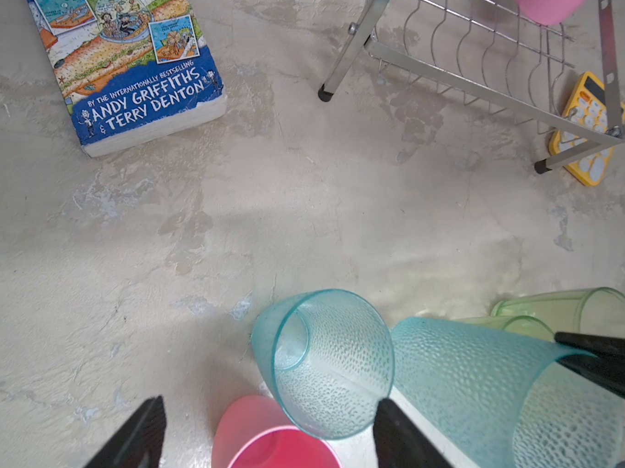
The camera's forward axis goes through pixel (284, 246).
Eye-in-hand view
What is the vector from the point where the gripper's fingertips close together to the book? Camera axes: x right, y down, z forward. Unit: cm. [-13.0, -22.5, 17.6]
